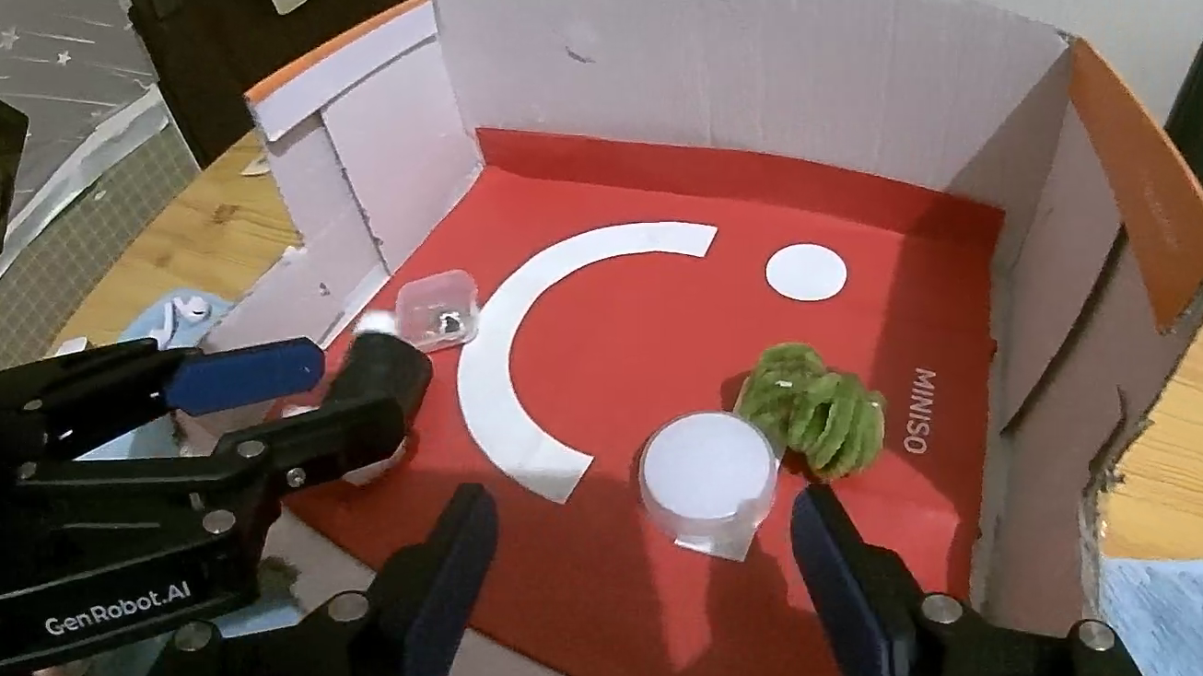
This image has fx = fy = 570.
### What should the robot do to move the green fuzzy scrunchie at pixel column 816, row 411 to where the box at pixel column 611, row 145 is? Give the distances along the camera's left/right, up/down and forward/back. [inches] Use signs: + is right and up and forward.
(-2.4, +4.4, +4.1)

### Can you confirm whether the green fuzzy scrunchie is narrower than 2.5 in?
yes

